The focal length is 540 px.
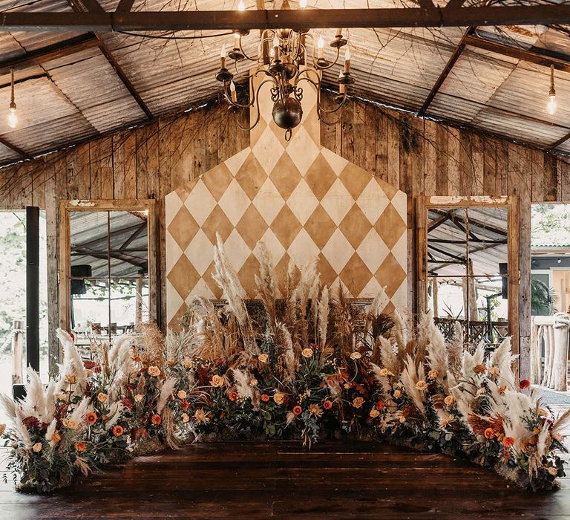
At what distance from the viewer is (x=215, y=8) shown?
149 inches

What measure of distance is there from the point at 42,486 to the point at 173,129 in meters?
3.57

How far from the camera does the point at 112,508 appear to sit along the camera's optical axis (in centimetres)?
224

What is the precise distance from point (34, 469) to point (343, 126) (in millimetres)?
3873

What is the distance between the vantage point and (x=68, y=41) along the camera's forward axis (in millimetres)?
3451

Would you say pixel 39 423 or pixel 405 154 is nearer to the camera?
pixel 39 423

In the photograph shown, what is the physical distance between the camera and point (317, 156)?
4848mm

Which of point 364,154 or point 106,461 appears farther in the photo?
point 364,154

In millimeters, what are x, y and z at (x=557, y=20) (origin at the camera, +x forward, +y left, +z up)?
(2314, -1180, 1035)

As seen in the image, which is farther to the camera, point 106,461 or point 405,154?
point 405,154

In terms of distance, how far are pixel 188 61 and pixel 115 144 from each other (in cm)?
133

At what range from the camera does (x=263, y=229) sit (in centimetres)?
485

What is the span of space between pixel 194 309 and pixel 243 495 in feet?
7.17

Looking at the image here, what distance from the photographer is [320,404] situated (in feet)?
10.3

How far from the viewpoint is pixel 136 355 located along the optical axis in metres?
3.01

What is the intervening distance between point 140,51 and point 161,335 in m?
2.09

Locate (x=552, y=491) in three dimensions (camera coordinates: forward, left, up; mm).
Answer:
(2398, -1199, -1036)

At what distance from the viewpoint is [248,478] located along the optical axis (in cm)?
258

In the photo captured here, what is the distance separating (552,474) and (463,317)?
2.71m

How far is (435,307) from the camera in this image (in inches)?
196

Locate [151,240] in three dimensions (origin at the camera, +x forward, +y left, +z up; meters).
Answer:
(5.05, 1.27, 0.19)
